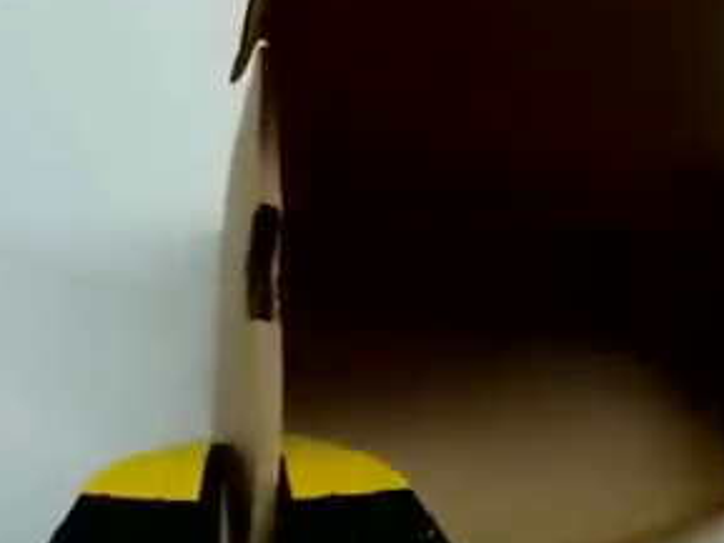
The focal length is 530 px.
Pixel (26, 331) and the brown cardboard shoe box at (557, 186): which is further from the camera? The brown cardboard shoe box at (557, 186).
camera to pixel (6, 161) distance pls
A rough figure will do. 19 cm.
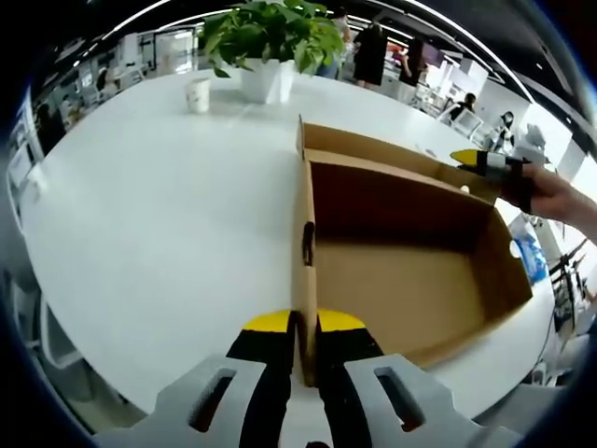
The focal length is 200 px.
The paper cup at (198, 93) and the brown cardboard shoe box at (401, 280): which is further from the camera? The paper cup.
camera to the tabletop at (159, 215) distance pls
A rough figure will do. 20 cm.
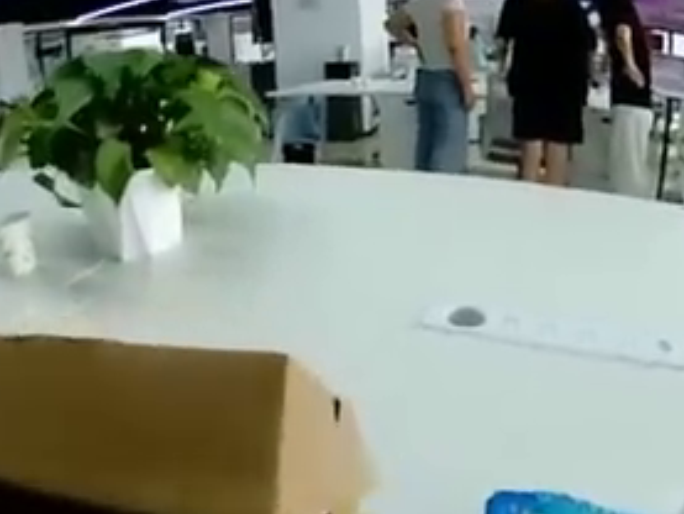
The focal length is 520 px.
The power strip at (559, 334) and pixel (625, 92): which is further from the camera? Pixel (625, 92).
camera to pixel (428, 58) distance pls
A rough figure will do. 265 cm.
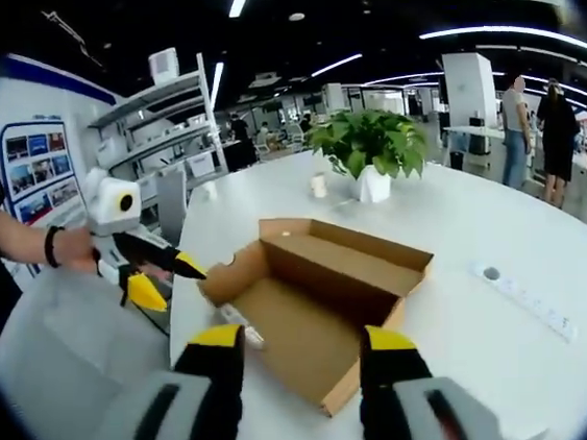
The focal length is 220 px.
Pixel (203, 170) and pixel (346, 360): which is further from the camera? Pixel (203, 170).
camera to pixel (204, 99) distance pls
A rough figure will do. 188 cm.
